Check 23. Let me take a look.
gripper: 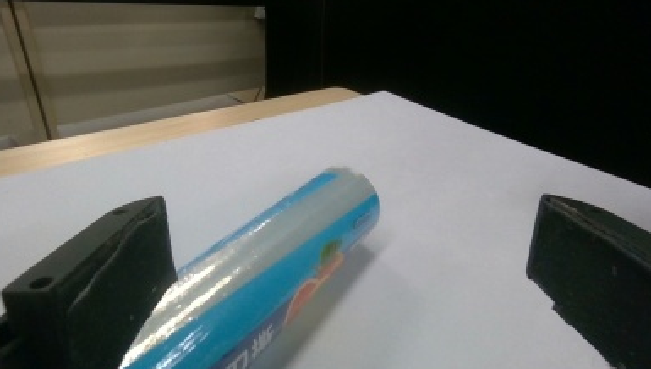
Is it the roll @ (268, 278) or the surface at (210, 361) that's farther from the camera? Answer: the roll @ (268, 278)
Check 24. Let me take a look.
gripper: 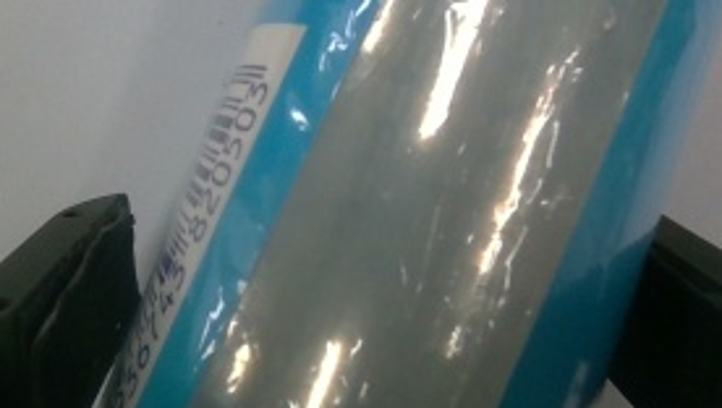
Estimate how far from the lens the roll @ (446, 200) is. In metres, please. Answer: 0.05 m
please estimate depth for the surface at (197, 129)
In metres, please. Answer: 0.11 m
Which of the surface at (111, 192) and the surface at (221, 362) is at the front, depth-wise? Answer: the surface at (221, 362)
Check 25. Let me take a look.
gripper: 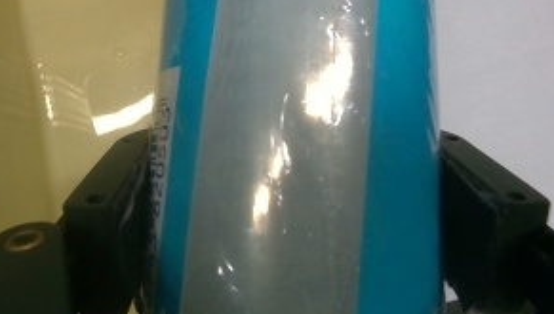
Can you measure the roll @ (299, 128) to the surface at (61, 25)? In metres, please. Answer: 0.31 m
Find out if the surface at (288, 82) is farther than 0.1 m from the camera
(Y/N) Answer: N
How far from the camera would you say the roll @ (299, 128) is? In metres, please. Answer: 0.07 m
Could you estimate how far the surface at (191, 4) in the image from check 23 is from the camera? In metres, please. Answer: 1.22 m
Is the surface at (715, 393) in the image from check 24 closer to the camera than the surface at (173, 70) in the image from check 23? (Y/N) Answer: Y
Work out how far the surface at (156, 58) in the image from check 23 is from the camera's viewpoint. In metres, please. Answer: 1.42 m
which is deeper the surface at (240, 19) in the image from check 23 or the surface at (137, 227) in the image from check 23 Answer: the surface at (240, 19) in the image from check 23
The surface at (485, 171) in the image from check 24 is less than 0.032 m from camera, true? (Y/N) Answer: N
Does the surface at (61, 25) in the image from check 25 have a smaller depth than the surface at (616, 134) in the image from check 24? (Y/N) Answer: N
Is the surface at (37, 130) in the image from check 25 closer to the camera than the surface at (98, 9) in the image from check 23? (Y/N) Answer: Y
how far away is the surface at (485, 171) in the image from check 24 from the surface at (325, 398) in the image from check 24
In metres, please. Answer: 0.02 m
